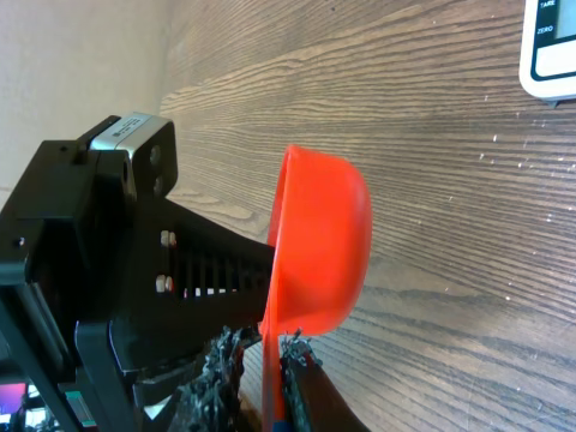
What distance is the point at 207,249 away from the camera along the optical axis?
0.481 feet

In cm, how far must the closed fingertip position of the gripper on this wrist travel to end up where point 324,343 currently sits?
21.9

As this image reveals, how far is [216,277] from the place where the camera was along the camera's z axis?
140mm

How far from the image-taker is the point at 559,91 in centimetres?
17.0

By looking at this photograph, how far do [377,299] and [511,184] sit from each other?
4.27 inches

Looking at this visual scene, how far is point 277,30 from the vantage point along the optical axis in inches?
15.75

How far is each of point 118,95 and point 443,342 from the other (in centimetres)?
72.3

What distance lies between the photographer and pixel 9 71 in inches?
24.72

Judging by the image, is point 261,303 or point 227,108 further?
point 227,108

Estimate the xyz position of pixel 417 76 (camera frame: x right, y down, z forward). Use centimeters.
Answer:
(8.1, -8.8, 24.9)

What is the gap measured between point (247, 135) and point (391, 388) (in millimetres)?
295

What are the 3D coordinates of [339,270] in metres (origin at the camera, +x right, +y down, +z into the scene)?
(0.014, 0.015, 0.111)

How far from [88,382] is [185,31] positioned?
67.8 centimetres

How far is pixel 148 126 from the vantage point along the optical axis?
16.7 cm

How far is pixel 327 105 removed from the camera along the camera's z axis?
0.32 metres

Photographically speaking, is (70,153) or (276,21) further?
(276,21)

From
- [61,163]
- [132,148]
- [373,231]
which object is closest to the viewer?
[61,163]

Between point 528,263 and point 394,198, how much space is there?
0.09m

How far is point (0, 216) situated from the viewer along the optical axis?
97mm

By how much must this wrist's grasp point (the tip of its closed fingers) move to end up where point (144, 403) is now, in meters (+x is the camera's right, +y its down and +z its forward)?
(-0.043, 0.029, 0.034)

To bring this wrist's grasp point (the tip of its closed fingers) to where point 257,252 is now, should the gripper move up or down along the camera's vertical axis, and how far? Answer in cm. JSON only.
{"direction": "up", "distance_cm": 2.0}

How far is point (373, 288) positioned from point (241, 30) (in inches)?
14.38

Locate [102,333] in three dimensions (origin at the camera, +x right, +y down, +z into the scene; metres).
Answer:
(-0.052, 0.033, 0.107)

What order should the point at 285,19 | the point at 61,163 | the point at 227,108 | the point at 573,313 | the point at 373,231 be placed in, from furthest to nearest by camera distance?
1. the point at 227,108
2. the point at 285,19
3. the point at 373,231
4. the point at 573,313
5. the point at 61,163

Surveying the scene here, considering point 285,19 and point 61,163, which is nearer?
point 61,163

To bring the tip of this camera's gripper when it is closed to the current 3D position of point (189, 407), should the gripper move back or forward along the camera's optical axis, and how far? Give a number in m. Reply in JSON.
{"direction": "back", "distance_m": 0.035}

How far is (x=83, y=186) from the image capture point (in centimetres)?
11.1
